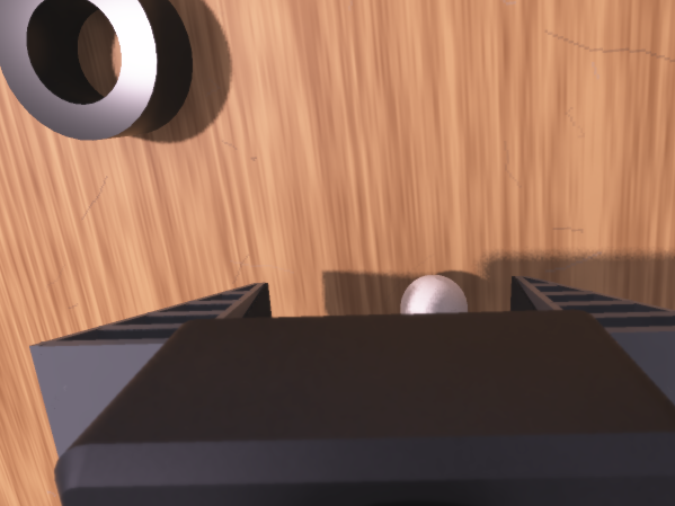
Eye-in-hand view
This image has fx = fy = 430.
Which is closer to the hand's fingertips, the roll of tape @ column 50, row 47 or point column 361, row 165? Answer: Point column 361, row 165.
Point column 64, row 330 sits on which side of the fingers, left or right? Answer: Left.
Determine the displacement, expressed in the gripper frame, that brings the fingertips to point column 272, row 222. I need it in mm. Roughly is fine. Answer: Left: 43 mm / up: 21 mm / forward: 22 mm.
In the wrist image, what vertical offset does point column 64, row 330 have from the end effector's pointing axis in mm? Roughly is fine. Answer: Down: 31 mm.
